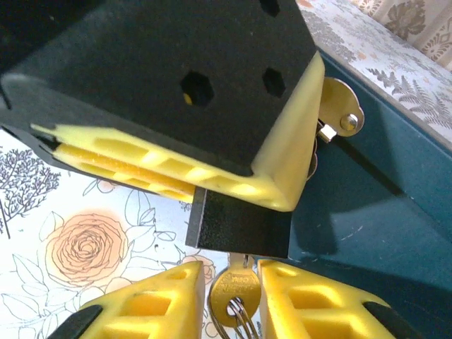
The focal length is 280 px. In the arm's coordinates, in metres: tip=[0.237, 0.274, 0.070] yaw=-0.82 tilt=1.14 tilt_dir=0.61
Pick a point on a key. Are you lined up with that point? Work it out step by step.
Key: pixel (229, 302)
Going straight down, the gripper lands at: (231, 274)
Error right in the image ≈ -0.002 m
Error up in the image ≈ -0.010 m
Image right, in the arm's axes = (cos(yaw), sin(yaw)) = (cos(-0.82), sin(-0.82)) = (0.682, -0.731)
Image up, in the arm's axes = (-sin(yaw), cos(yaw)) = (0.731, 0.682)
Move = error right × image right + error up × image up = -0.002 × (0.682, -0.731) + (-0.010) × (0.731, 0.682) = (-0.009, -0.005) m
New position = tip + move = (0.237, 0.274) + (-0.009, -0.005) = (0.228, 0.269) m
Distance to move = √((-0.009)² + (-0.005)²) = 0.010 m
Lined up (within 0.02 m)? 0.010 < 0.02, so yes
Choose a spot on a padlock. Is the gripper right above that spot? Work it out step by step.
Padlock: pixel (236, 227)
Going straight down, the gripper lands at: (231, 274)
Error right in the image ≈ -0.009 m
Error up in the image ≈ 0.001 m
Image right, in the arm's axes = (cos(yaw), sin(yaw)) = (cos(-0.82), sin(-0.82)) = (0.682, -0.731)
Image up, in the arm's axes = (-sin(yaw), cos(yaw)) = (0.731, 0.682)
Move = error right × image right + error up × image up = -0.009 × (0.682, -0.731) + 0.001 × (0.731, 0.682) = (-0.005, 0.007) m
New position = tip + move = (0.237, 0.274) + (-0.005, 0.007) = (0.232, 0.281) m
Distance to move = √((-0.005)² + 0.007²) = 0.009 m
Lined up (within 0.02 m)? 0.009 < 0.02, so yes
